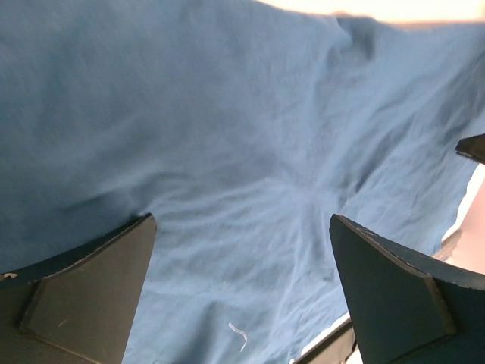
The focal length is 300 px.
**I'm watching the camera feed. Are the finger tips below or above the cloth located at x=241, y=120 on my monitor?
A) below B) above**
A

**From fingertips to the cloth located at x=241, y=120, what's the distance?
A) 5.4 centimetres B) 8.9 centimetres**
A

